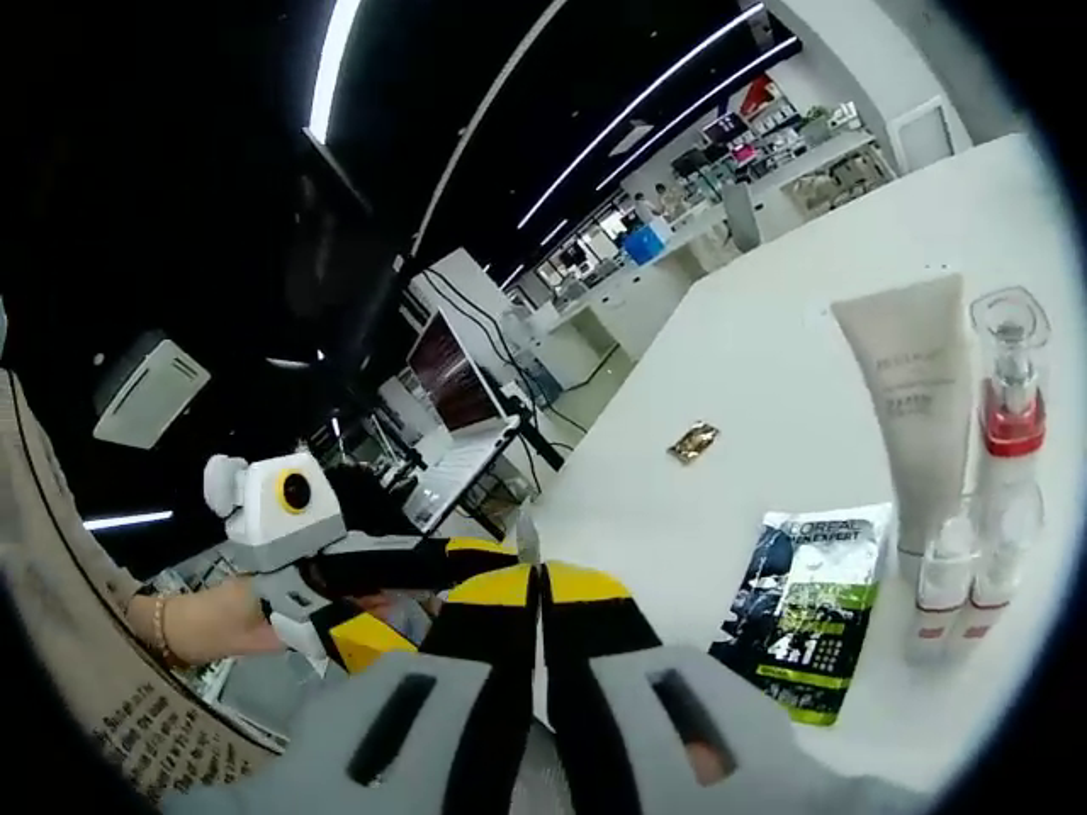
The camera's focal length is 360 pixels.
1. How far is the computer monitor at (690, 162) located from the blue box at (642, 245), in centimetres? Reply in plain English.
Around 294.0 centimetres.
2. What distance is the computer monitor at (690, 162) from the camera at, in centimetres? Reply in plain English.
That's 390.5 centimetres.
